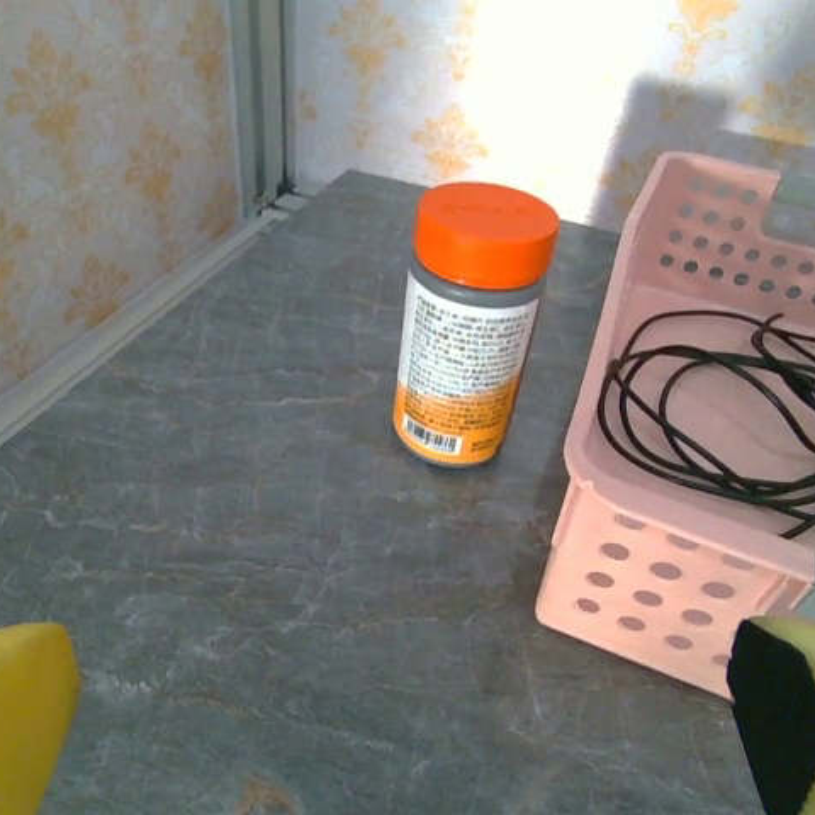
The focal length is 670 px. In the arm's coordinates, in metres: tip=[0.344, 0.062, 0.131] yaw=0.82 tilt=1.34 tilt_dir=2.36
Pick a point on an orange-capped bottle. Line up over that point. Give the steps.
Orange-capped bottle: pixel (474, 323)
Going straight down, the gripper lands: below the image
Offset right in the image ≈ 0.032 m
Offset up in the image ≈ 0.155 m
Image right, in the arm's axes = (cos(yaw), sin(yaw)) = (cos(0.82), sin(0.82)) = (0.682, 0.731)
Image up, in the arm's axes = (-sin(yaw), cos(yaw)) = (-0.731, 0.682)
Move = offset right × image right + offset up × image up = 0.032 × (0.682, 0.731) + 0.155 × (-0.731, 0.682) = (-0.091, 0.129) m
Target = tip + move = (0.344, 0.062) + (-0.091, 0.129) = (0.253, 0.191) m
Length of the move = √((-0.091)² + 0.129²) = 0.158 m
Lined up before the move (within 0.02 m)? 0.158 ≥ 0.02, so no
